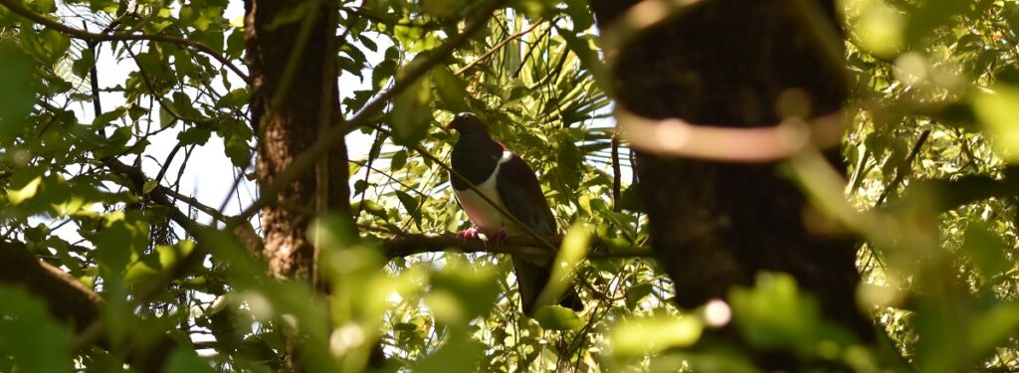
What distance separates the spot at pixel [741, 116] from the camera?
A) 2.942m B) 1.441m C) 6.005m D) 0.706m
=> B)
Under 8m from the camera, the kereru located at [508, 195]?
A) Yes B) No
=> A)
